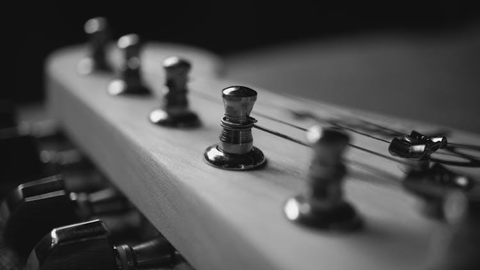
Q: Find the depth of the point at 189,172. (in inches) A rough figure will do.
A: 5 in
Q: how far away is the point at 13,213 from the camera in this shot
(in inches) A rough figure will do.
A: 5 in
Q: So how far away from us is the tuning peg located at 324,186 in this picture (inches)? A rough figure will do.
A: 4 in
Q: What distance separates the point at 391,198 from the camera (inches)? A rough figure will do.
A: 4 in
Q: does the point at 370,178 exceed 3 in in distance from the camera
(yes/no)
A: yes
